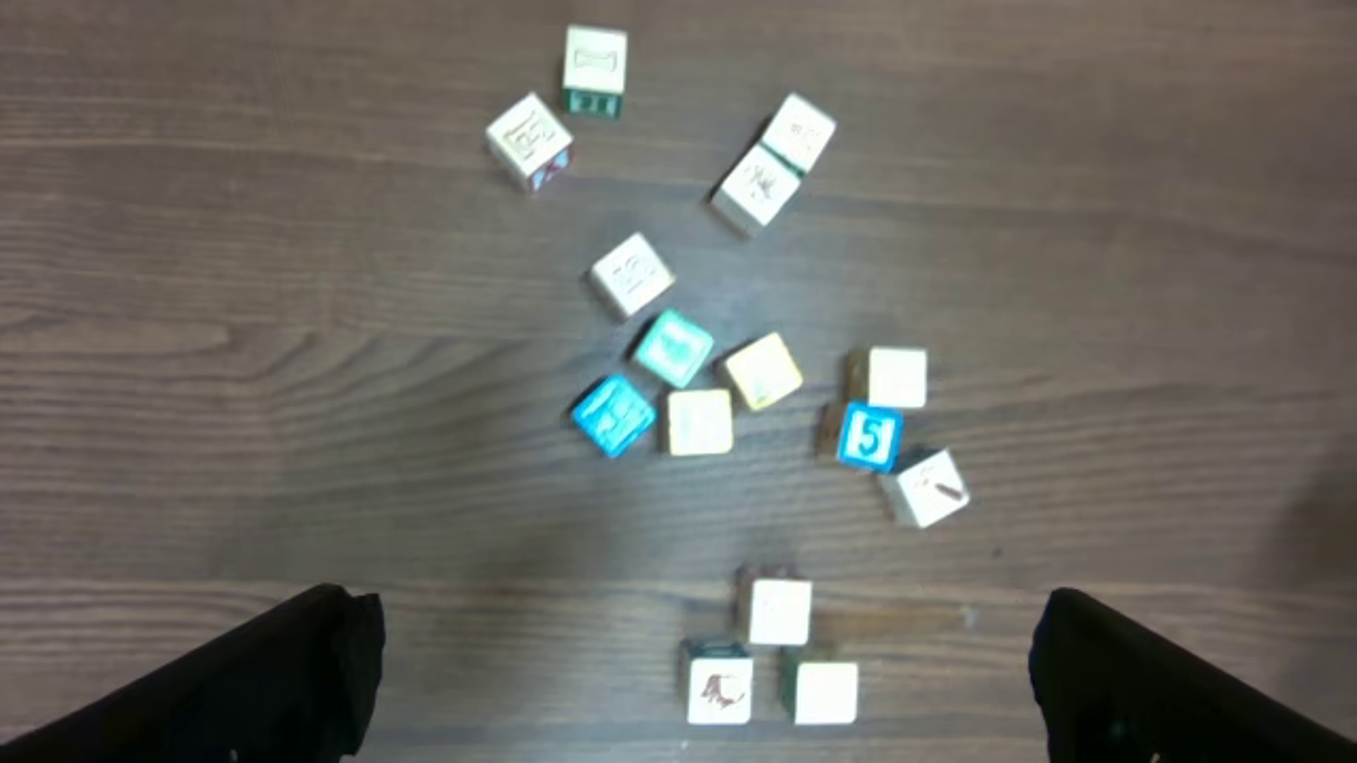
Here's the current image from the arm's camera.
Q: Not the length, the width: how wide is the whitish cube at (628, 276)?
A: About 3.1 cm, judging by the image.
Q: Using depth, how far is the numbered block at (596, 45) from the whitish cube at (628, 276)?
A: 11.5 cm or so.
Q: What depth would a depth sensor at the camera report for the numbered block at (596, 45)?
A: Close to 33.5 cm.
Q: Depth to the whitish cube at (628, 276), please.
A: 33.3 cm from the camera.
